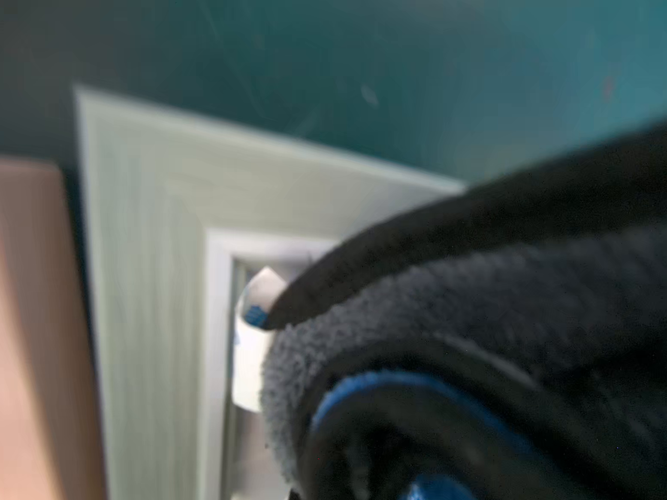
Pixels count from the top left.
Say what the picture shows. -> A dark, fuzzy, folded material with some blue parts covers part of a pale rectangular frame and a curled white piece, with a teal surface behind and a beige-pink object at the left.
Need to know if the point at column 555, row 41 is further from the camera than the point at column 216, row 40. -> yes
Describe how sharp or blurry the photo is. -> Much of the photo is blurry, with the fuzzy material in the foreground looking somewhat clearer.
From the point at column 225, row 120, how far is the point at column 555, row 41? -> ~10 cm
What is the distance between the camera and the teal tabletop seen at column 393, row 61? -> ~7 cm
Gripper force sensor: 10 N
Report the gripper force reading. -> 10 N
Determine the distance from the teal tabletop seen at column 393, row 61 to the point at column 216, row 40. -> ~4 cm
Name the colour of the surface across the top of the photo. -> The surface across the top is a dark teal.
